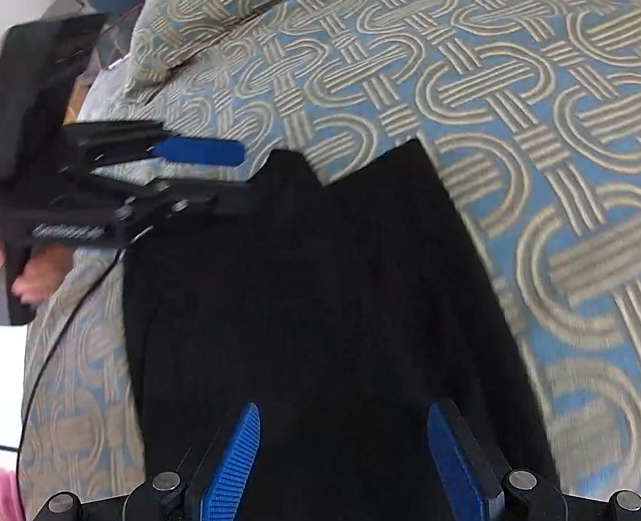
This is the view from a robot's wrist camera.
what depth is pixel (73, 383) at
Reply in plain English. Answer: It's about 26.0 centimeters away.
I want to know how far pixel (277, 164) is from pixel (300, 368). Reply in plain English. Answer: About 13.0 centimeters, straight-line.
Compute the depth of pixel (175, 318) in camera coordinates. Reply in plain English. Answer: The camera is 22.1 centimeters from pixel (175, 318).
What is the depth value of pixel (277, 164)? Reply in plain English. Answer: 23.8 centimeters from the camera.
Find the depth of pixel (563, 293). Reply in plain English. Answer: It's 13.8 centimeters away.
